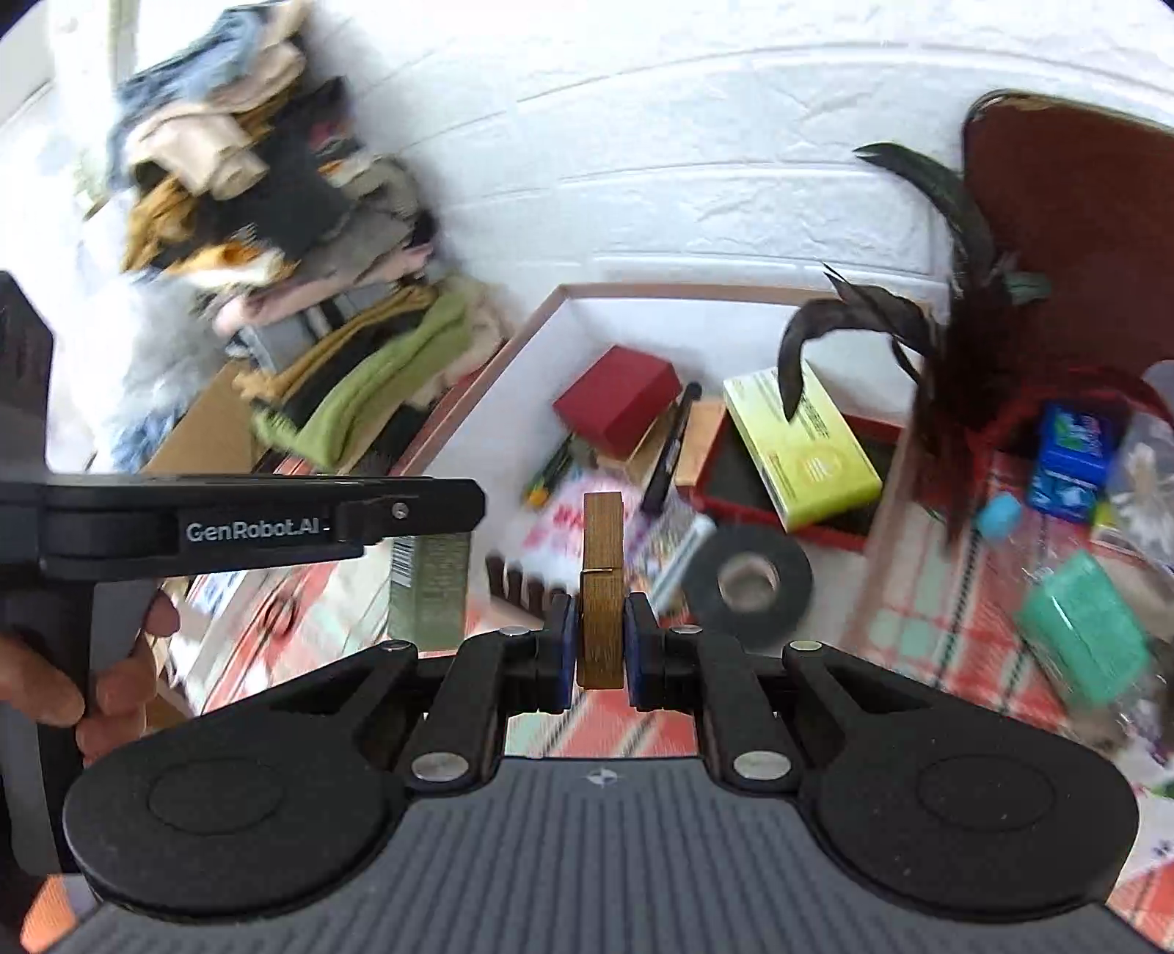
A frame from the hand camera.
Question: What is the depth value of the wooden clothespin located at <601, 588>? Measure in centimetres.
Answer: 13.9 centimetres

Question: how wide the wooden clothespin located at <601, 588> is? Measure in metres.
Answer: 0.012 metres

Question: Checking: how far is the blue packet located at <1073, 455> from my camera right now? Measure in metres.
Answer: 0.244 metres

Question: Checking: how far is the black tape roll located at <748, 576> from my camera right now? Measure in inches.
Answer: 12.7 inches

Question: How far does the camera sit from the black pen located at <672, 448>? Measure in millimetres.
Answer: 417 millimetres

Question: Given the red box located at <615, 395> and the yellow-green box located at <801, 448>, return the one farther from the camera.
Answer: the red box

